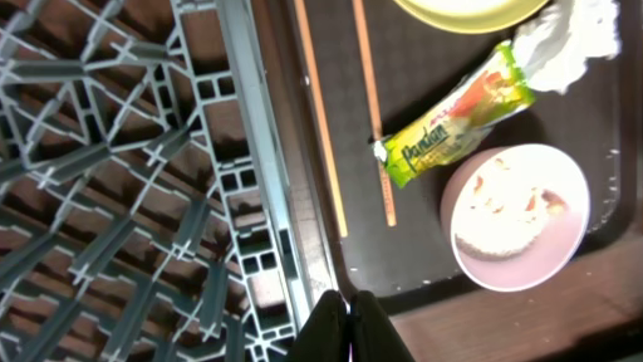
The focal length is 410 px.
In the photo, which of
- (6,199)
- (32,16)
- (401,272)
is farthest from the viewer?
(401,272)

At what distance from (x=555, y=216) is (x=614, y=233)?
0.284 ft

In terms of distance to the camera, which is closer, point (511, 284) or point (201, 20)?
point (201, 20)

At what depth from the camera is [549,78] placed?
31.1 centimetres

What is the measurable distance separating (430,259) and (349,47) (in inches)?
7.53

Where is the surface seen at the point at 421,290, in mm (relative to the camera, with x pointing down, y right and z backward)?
(97, 89, -361)

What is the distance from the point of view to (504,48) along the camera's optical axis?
305mm

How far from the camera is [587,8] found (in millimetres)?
271

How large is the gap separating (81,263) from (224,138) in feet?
0.397

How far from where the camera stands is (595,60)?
331 mm

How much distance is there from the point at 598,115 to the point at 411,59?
0.602 feet

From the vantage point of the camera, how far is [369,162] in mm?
323

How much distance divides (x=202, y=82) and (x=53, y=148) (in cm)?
10.9

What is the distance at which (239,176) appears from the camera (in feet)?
0.975

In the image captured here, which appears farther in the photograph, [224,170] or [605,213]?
[605,213]

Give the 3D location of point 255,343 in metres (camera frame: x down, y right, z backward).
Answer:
(0.130, -0.052, -0.333)

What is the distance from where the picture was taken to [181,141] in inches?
10.73

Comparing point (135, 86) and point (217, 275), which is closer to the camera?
point (135, 86)

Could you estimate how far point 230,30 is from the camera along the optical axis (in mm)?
196

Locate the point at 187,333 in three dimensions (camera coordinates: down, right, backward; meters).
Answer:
(0.121, -0.106, -0.333)

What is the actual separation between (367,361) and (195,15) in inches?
10.45

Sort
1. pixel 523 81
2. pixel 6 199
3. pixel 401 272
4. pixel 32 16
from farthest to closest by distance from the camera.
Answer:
pixel 401 272 > pixel 523 81 > pixel 6 199 > pixel 32 16

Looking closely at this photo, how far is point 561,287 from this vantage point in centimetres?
38.9
